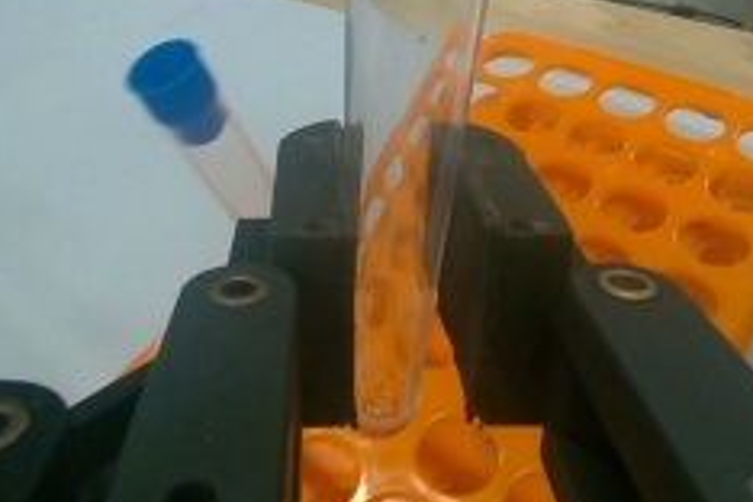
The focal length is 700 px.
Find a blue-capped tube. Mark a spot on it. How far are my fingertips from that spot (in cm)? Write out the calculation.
Where the fingertips would meet: at (395, 230), depth: about 11.2 cm
Blue-capped tube: at (172, 85), depth: about 14.1 cm
Ahead = object depth - fingertip depth = 14.1 - 11.2 = 2.9 cm
Right of the fingertips: about -4.3 cm
Down from the fingertips: about -2.7 cm
Total distance = sqrt(ahead^2 + right^2 + down^2) = sqrt(2.9^2 + (-4.3)^2 + (-2.7)^2) = 5.8 cm
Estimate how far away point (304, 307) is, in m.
0.080
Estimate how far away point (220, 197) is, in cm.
17.2
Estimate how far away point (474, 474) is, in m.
0.154
